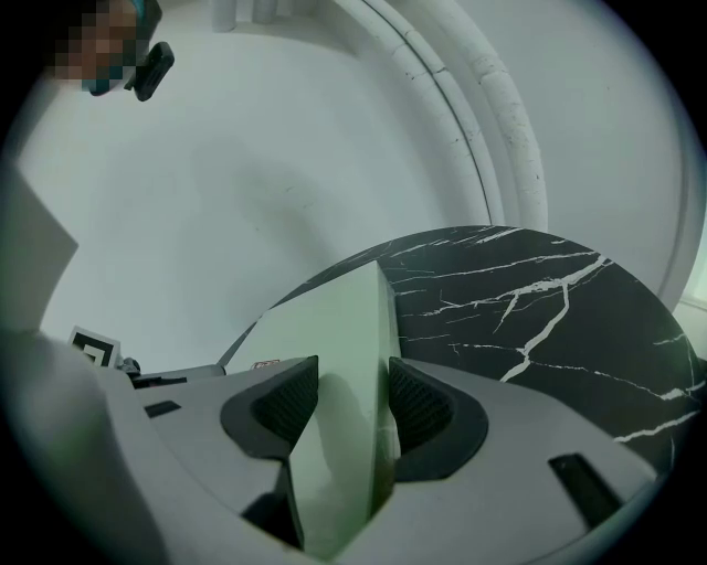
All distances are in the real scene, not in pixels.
Pixel (250, 174) is how far from pixel (337, 385)?
=> Pixel (250, 174) lies at a distance from pixel (337, 385) of about 58.8 centimetres.
Is the distance from the camera to pixel (386, 155) greater than the distance to pixel (250, 174)? Return a boolean.
=> true
In this image, which is closer: pixel (347, 242) or pixel (337, 385)?
=> Of pixel (347, 242) and pixel (337, 385), the one in front from the camera's view is pixel (337, 385).
How far into the scene is pixel (214, 285), counting from the camera?
=> Relative to the camera, pixel (214, 285) sits at a depth of 43.1 centimetres.
Find the distance between pixel (408, 259) and pixel (214, 285).
=> Measured point to point, pixel (408, 259) and pixel (214, 285) are 55.2 centimetres apart.
Let me know the depth of pixel (408, 259).
=> The distance between the lens and pixel (408, 259) is 30.5 centimetres.
